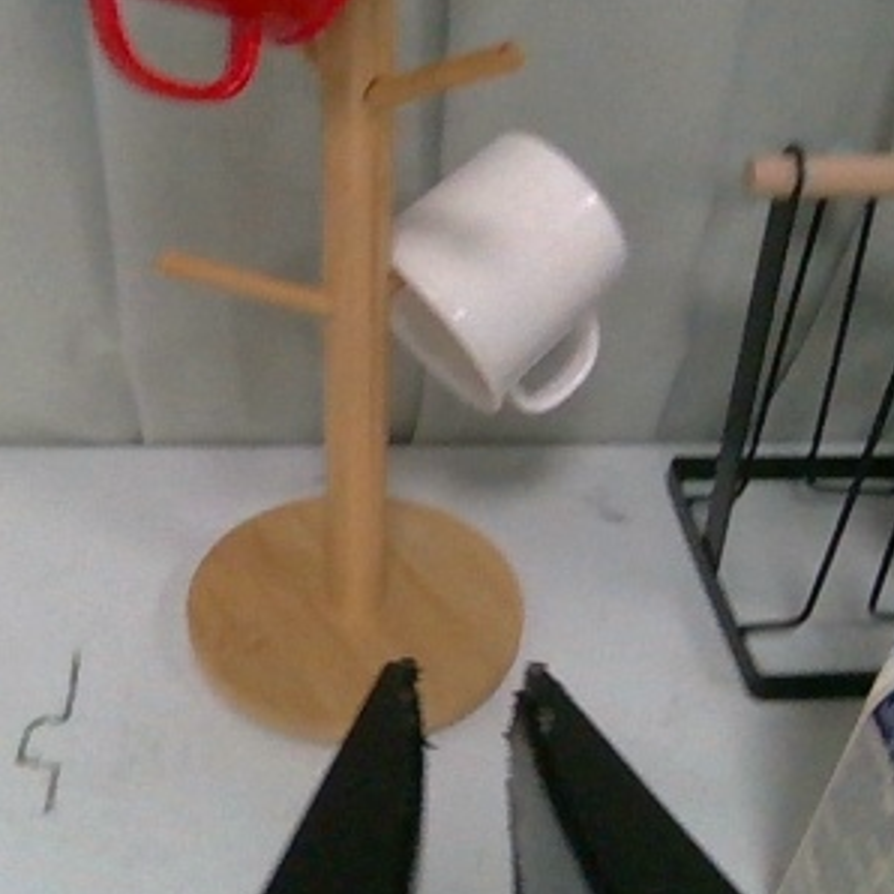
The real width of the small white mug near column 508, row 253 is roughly 8 cm.
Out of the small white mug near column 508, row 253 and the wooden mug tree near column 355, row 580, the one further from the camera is the wooden mug tree.
